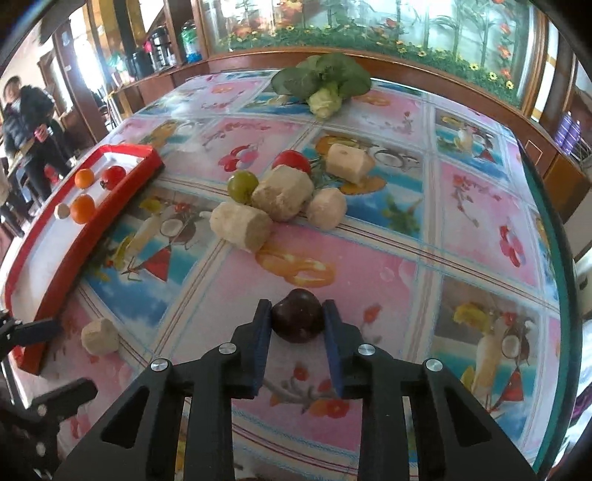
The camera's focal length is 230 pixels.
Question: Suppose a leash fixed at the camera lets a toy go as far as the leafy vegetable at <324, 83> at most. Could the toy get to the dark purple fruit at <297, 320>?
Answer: yes

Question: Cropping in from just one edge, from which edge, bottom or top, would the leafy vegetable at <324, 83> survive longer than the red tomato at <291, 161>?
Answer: bottom

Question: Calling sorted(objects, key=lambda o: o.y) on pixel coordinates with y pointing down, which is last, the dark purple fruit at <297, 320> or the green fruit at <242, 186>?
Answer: the dark purple fruit

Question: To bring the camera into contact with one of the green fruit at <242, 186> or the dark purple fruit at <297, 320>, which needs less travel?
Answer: the dark purple fruit

